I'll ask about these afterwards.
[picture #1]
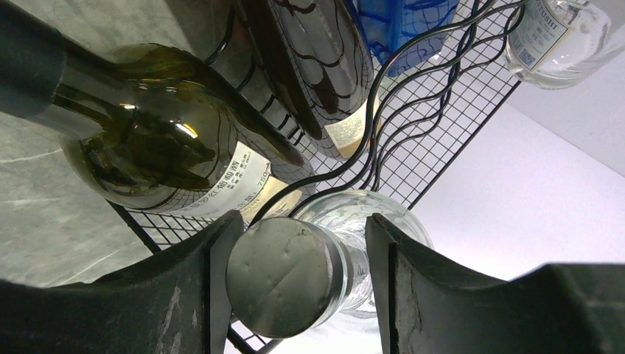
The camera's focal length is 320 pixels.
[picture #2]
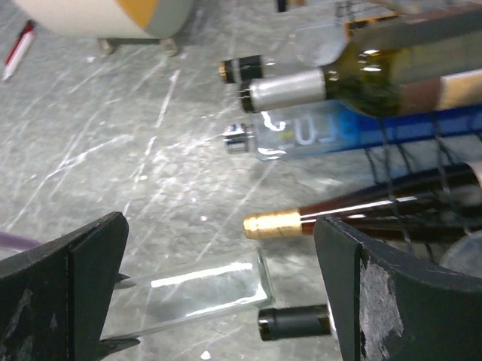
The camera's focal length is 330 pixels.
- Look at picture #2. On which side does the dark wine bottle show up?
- right
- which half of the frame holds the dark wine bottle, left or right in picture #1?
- left
